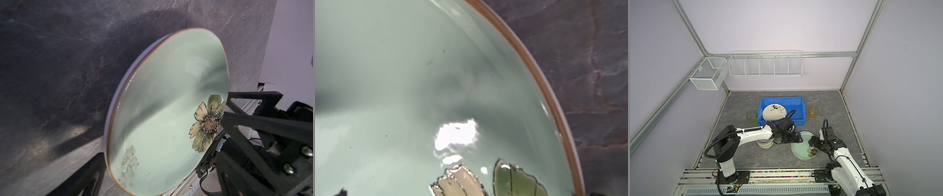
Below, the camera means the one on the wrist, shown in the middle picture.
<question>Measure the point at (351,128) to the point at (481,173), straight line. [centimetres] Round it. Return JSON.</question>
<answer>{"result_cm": 8}</answer>
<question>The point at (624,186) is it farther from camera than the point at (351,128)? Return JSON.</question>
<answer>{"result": false}</answer>
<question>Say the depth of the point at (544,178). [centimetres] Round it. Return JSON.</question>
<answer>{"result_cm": 11}</answer>
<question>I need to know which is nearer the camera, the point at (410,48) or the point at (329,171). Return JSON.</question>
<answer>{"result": "point at (410,48)"}</answer>
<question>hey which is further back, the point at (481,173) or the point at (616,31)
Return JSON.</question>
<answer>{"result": "point at (481,173)"}</answer>
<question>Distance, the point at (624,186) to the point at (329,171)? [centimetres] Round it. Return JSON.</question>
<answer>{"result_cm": 16}</answer>
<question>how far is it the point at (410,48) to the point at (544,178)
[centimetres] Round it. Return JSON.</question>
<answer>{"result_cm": 8}</answer>
